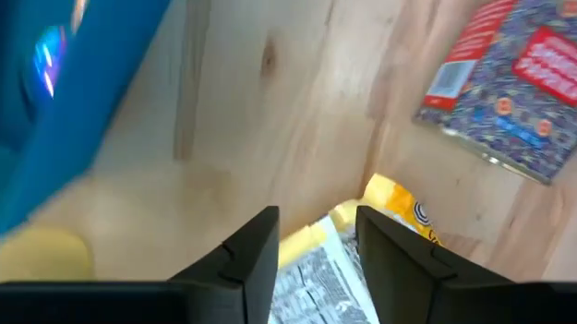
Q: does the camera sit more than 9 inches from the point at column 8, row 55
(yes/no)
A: No
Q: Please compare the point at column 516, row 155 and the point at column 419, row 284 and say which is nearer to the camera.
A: Pretty sure it's the point at column 419, row 284.
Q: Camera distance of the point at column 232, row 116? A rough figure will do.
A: 7 inches, roughly.
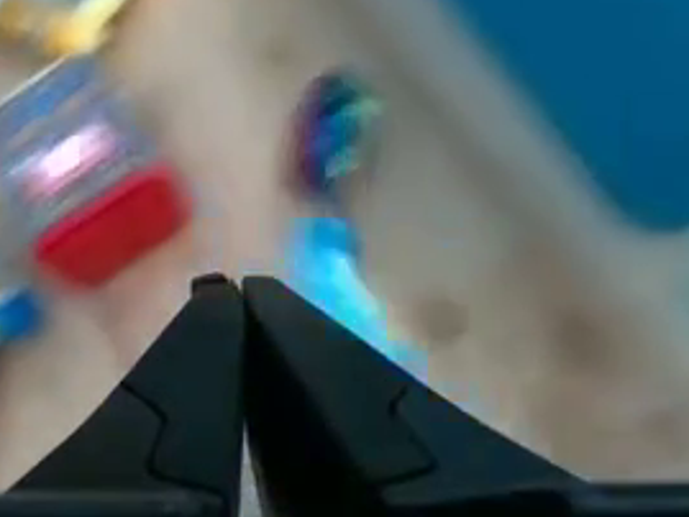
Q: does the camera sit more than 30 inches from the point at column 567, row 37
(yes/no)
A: No
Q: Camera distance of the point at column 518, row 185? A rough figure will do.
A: 14 inches, roughly.
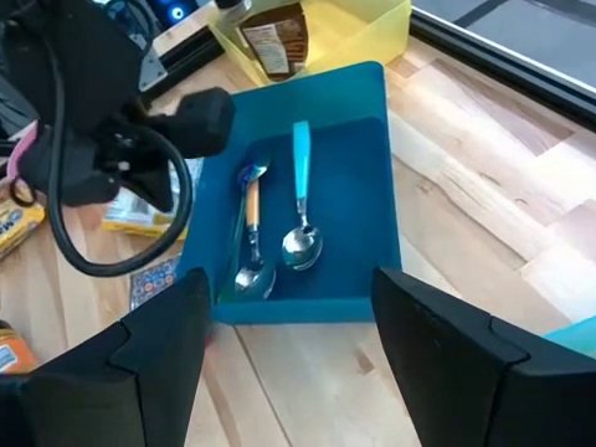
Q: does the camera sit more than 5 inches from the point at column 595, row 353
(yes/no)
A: Yes
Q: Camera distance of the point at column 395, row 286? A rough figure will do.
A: 4 inches, roughly.
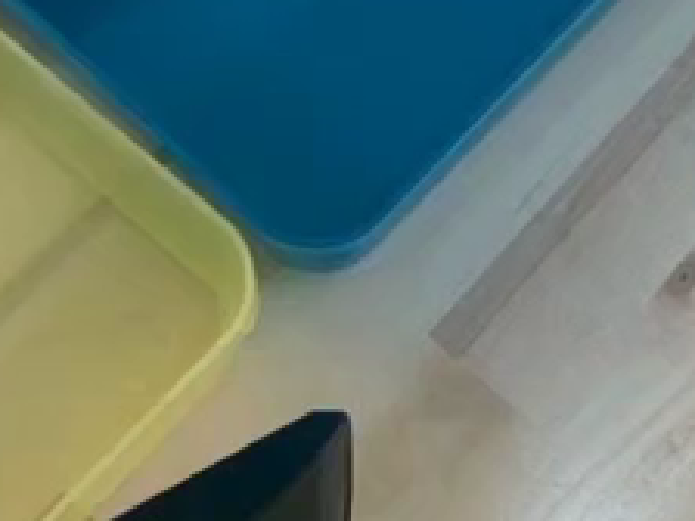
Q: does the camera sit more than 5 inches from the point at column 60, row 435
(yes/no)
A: Yes
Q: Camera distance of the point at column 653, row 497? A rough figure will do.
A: 11 inches, roughly.
